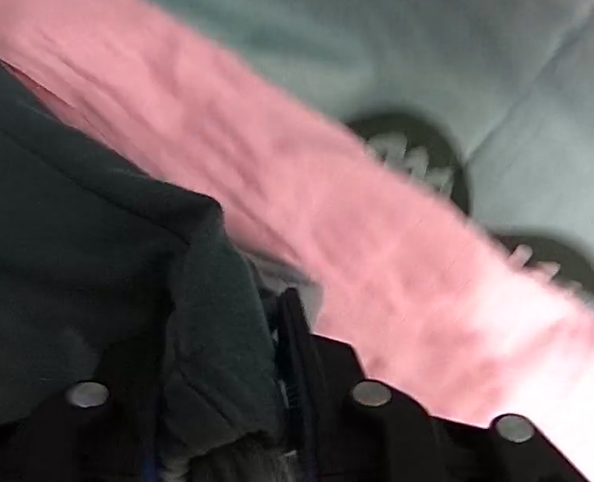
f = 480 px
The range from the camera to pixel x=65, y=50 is one hundred sixty-six millimetres.
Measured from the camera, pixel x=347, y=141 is one hundred eighty-eight millimetres away.
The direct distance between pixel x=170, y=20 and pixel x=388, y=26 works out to ninety-eight millimetres.
